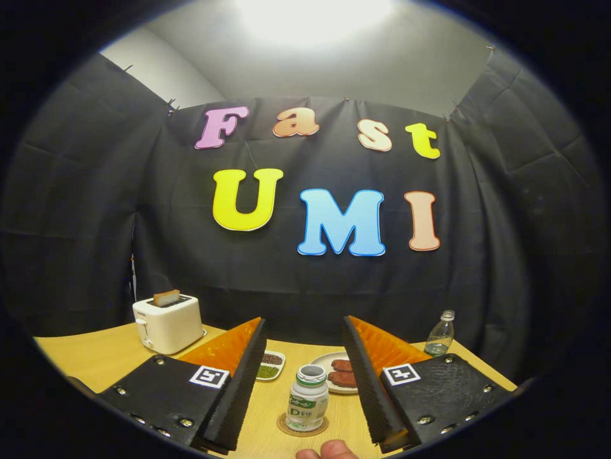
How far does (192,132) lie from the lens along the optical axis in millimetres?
860

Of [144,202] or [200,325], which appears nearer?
[200,325]

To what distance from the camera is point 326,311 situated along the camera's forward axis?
0.713 metres

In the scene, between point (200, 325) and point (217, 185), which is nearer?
point (200, 325)

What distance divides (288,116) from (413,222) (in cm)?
76.7

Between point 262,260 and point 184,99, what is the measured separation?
1418 mm

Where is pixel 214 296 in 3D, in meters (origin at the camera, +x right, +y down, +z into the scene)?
(-0.364, 0.301, 0.736)

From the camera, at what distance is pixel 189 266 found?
0.757 metres

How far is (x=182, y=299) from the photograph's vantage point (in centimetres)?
53.2

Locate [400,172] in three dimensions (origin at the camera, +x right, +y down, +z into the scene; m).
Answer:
(0.396, -0.277, 0.785)

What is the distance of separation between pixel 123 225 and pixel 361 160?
3.723 ft

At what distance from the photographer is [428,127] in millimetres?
821

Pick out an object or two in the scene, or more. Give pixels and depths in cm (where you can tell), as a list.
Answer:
- small white bottle [308, 399]
- small divided dish [271, 361]: 42.9 cm
- white plate [328, 364]: 43.8 cm
- black cloth wall [84, 224]
- wooden table [103, 356]
- round cork coaster [322, 428]

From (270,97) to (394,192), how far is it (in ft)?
2.713

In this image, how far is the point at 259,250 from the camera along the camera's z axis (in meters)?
0.756

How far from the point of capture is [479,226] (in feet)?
2.235

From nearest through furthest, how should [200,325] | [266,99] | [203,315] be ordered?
[200,325] < [203,315] < [266,99]

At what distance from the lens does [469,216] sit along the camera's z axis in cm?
70.0
